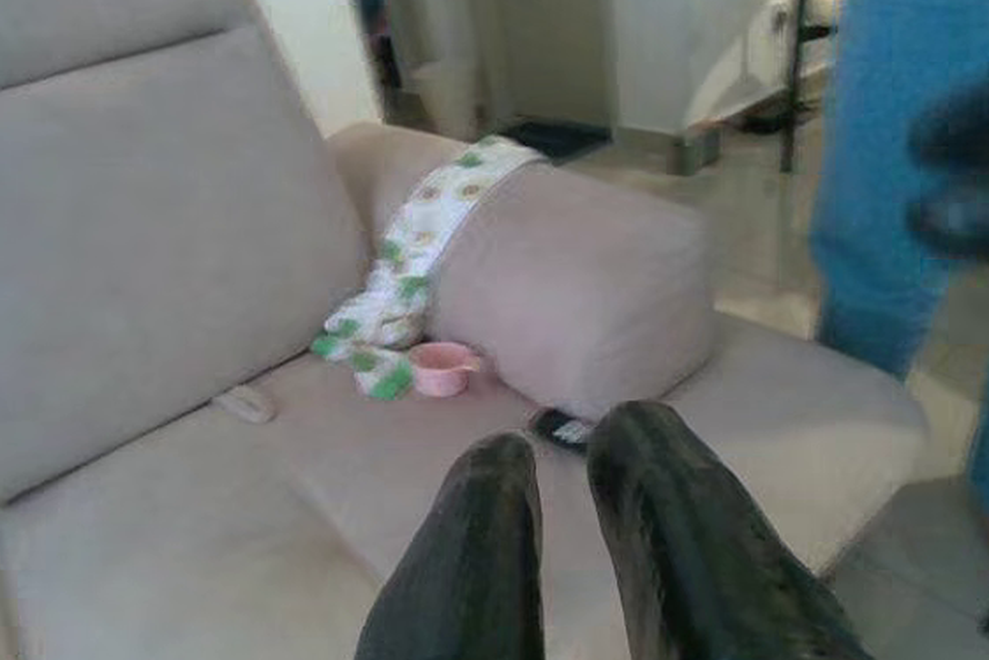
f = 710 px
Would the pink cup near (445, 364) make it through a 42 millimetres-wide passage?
No
